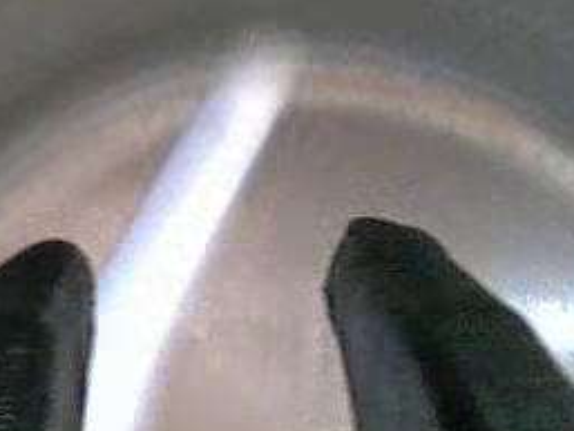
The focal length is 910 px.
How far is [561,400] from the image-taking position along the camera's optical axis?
70mm

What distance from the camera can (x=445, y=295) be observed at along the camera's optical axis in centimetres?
8.2

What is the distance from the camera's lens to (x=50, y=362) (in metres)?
0.07

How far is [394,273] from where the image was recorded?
3.47 inches

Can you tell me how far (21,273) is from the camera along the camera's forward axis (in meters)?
0.09

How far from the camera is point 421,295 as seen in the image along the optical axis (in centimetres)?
8.3

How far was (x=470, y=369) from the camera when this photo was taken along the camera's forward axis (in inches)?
2.84

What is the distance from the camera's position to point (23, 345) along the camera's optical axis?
7.2 centimetres

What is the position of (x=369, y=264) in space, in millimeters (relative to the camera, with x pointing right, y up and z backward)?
(8, -5, -93)

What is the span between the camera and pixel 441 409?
71 mm
